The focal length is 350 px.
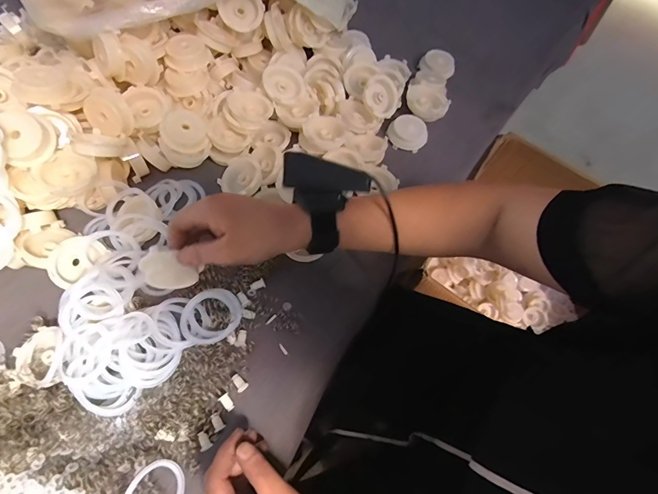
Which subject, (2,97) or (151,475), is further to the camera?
(2,97)

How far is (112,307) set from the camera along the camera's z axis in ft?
1.138

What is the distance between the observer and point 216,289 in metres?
0.360

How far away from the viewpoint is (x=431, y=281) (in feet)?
2.395

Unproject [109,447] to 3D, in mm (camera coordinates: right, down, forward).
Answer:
(-194, 177, 312)

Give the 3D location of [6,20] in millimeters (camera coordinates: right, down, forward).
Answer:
(-416, -292, 455)

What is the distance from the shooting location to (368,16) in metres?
0.638

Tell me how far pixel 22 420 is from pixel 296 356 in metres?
0.243

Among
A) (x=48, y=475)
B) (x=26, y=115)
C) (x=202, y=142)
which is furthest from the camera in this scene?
(x=202, y=142)

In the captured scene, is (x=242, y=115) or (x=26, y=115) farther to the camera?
(x=242, y=115)

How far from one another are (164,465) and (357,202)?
289 millimetres

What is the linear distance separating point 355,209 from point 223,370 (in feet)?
0.651

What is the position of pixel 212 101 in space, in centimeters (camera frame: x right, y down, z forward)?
(-15.0, -18.8, 45.6)

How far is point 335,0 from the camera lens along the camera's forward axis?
1.526 ft

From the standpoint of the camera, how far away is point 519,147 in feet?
3.007

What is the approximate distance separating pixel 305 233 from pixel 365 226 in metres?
0.059

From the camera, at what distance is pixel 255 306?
0.370m

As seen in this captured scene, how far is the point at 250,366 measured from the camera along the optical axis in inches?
13.65

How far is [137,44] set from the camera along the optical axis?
0.387 m

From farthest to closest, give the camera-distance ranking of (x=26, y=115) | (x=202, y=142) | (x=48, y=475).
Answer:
1. (x=202, y=142)
2. (x=26, y=115)
3. (x=48, y=475)

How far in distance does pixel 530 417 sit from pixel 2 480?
0.582 metres

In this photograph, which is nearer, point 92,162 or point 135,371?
point 135,371

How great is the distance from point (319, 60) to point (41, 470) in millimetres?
535
